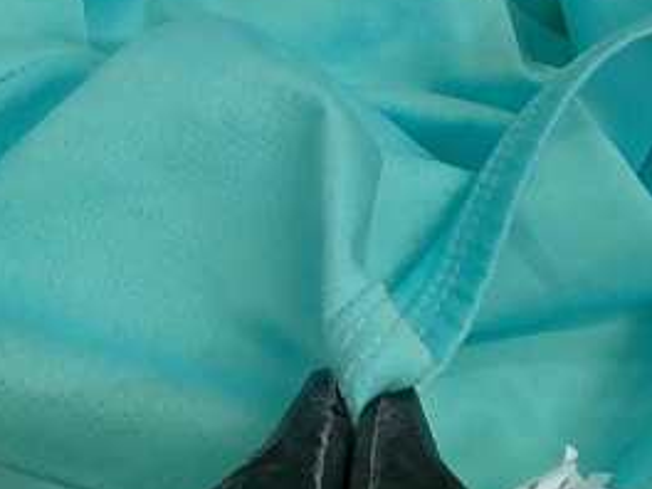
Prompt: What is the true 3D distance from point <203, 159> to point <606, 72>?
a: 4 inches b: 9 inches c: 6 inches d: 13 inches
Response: a

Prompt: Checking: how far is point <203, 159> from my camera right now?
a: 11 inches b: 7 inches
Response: b

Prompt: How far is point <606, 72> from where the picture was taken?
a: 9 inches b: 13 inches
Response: a

